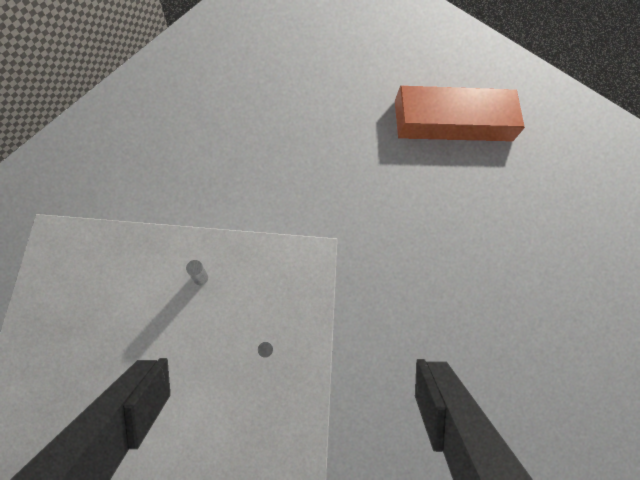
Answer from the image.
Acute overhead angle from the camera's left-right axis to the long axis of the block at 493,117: 1°
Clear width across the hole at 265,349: 0.3 inches
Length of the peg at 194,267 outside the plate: 0.7 inches
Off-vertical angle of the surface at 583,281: 90°
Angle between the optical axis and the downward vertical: 21°
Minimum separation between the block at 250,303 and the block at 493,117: 4.9 inches
